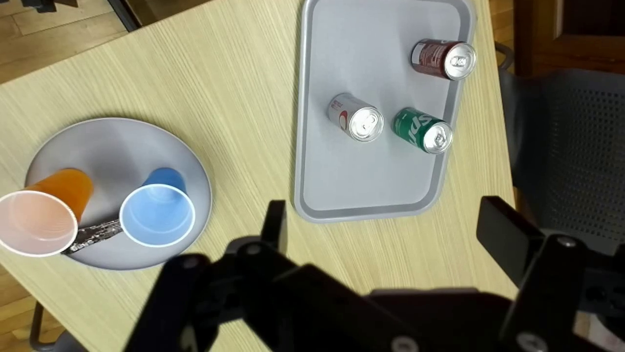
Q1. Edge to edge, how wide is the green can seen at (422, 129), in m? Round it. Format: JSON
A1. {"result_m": 0.05}

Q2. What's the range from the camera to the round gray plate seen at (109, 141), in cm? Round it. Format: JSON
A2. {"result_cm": 54}

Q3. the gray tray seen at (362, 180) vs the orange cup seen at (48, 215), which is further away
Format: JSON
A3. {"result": "gray tray"}

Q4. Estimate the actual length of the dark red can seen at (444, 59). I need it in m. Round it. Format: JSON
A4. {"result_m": 0.11}

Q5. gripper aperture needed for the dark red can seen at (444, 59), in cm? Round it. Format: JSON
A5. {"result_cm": 5}

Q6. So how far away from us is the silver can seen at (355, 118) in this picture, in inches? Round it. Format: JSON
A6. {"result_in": 20}

